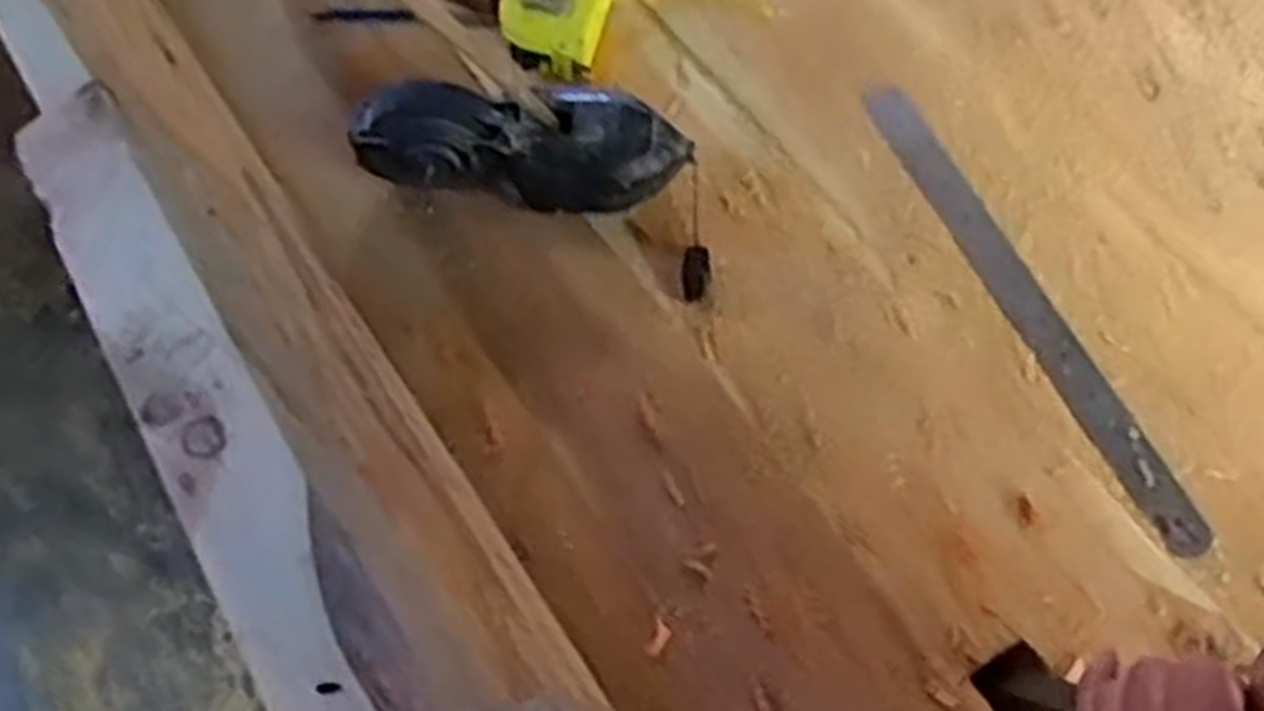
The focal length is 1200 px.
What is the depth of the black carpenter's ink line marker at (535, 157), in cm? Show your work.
Opposite edges: (348, 141), (695, 154)
Actual size parallel to the image plane ≈ 20.3 cm
Apparent size = √((695 − 348)² + (154 − 141)²) = 347 px
Distance = focal length × actual size ÷ apparent size = 1200 × 20.3 ÷ 347 = 70.2 cm
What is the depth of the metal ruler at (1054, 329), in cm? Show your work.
Opposite edges: (876, 91), (1202, 555)
Actual size parallel to the image plane ≈ 32.6 cm
Apparent size = √((1202 − 876)² + (555 − 91)²) = 567 px
Distance = focal length × actual size ÷ apparent size = 1200 × 32.6 ÷ 567 = 69.0 cm
